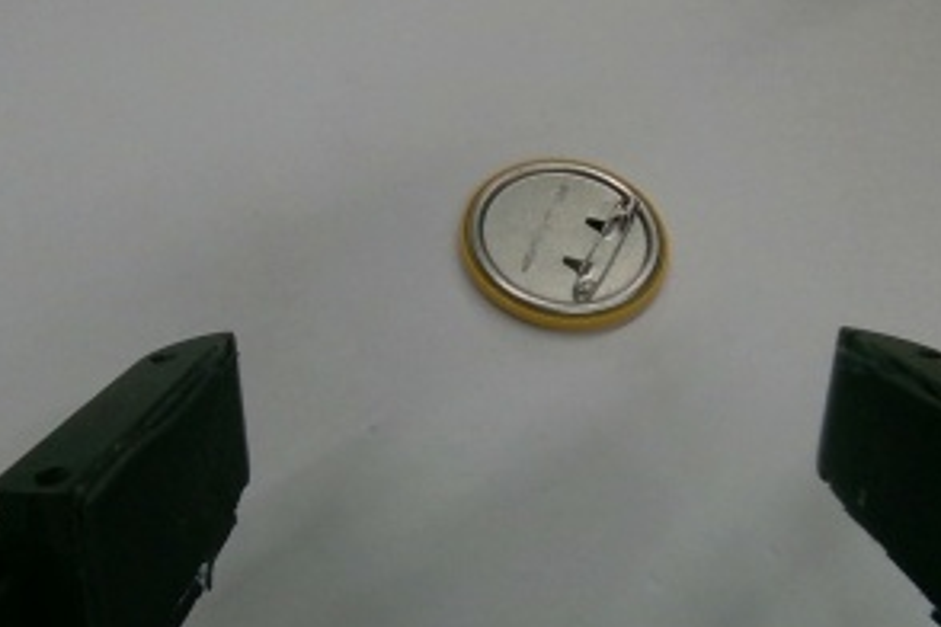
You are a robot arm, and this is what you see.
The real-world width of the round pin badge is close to 4.4 centimetres.
